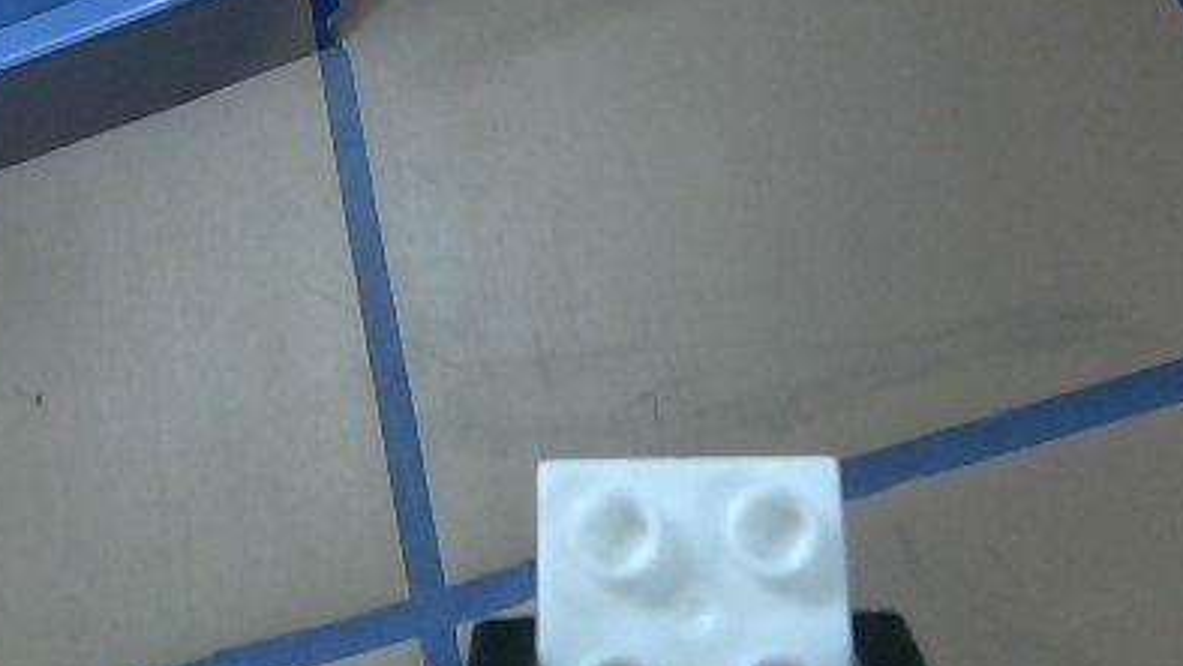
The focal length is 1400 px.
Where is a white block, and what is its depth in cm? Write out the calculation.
Location: (695, 616)
Edge pixels: (540, 623), (849, 619)
Size in the image = sqrt((849 - 540)**2 + (623 - 619)**2) = 309 px
Physical size ~ 3.2 cm
Distance from the camera = focal length * physical size / size in the image = 1400 * 3.2 / 309 = 14.5 cm
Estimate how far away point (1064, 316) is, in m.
0.344
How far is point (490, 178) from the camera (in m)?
0.404
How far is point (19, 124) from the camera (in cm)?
46.1
